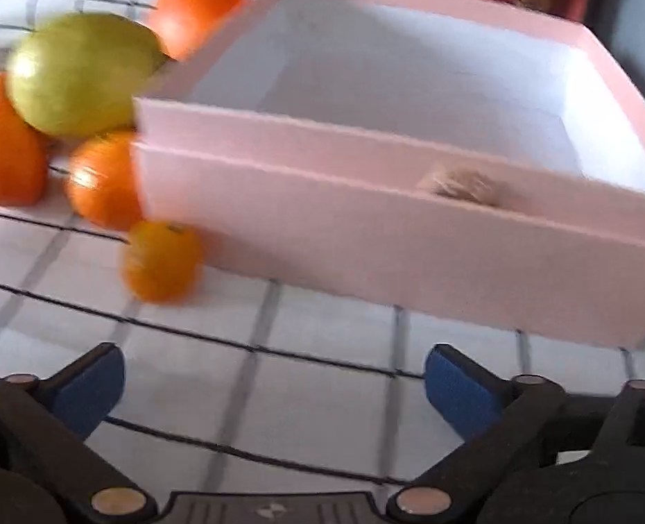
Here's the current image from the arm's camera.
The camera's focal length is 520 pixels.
Locate a pink box and estimate the distance from the camera (mm).
=> (411, 204), 158 mm
Give the pixel coordinates of a small orange.
=> (161, 260)
